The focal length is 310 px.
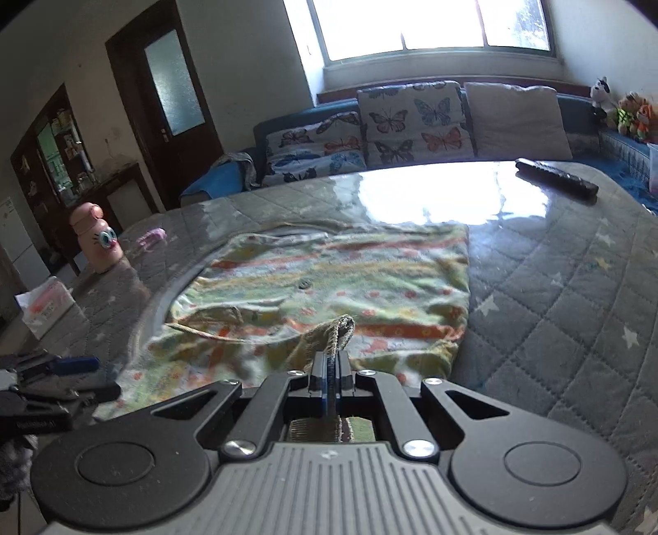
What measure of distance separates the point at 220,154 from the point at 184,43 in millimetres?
998

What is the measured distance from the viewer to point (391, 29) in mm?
1858

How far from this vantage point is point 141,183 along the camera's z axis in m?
2.372

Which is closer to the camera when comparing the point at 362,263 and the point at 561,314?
the point at 561,314

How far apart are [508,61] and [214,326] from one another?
2798 mm

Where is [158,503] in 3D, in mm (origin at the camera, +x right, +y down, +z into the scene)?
(-29, 37, 35)

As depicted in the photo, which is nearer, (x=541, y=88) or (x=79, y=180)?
(x=541, y=88)

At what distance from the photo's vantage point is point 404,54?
6.283 ft

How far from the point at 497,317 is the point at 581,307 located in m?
0.088

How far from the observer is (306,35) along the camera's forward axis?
1.707m

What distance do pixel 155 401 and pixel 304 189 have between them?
47.0 centimetres

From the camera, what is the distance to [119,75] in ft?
5.730

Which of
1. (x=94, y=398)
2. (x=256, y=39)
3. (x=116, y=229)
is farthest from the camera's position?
(x=116, y=229)

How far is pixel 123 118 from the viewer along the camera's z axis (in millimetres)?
2004

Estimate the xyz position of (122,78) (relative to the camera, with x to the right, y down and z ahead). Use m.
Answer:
(-1.848, -1.842, 1.782)

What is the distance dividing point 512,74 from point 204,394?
2.842 m

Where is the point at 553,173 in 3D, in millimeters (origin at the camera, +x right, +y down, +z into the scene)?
(375, -186, 382)

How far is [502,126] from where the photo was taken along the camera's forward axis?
1332 mm

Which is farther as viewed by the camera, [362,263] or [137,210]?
[137,210]

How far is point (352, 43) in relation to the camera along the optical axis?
2.005 meters

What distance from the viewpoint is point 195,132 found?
225.9 centimetres

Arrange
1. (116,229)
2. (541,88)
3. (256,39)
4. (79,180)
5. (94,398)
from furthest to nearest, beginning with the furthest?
(116,229) > (79,180) > (256,39) > (541,88) > (94,398)

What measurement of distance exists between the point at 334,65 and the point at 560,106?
1.782m
